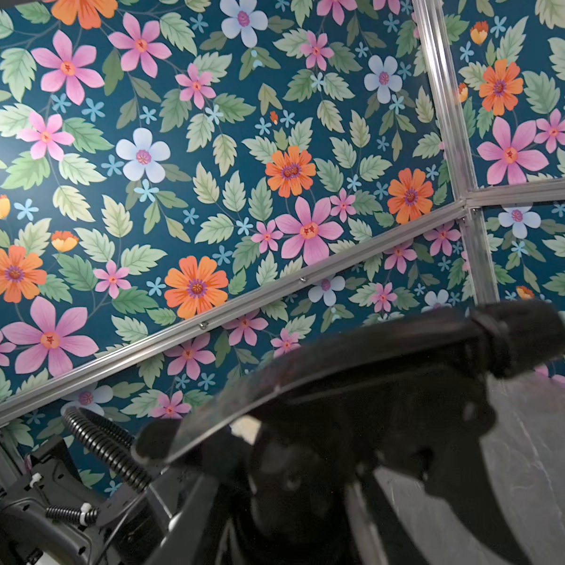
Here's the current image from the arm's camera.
In the gripper's forward direction, the gap from the tips to the black nozzle located at <538, 340> measures 0.7cm.
The gripper's vertical error to the black nozzle located at <538, 340>, expressed in its own frame, is 3.5cm up.
The lateral offset of the black nozzle located at <538, 340> from the gripper fingertips is 6.9cm to the right.
